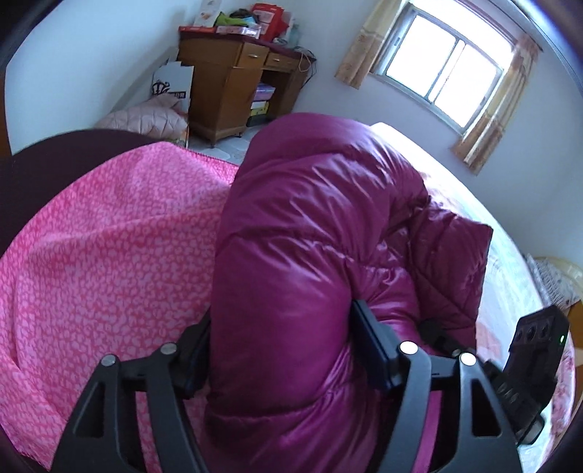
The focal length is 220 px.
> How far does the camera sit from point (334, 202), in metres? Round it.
0.10 metres
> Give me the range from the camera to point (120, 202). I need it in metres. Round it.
0.13 metres
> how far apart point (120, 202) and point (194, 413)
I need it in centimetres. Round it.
15 centimetres
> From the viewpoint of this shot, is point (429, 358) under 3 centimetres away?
no
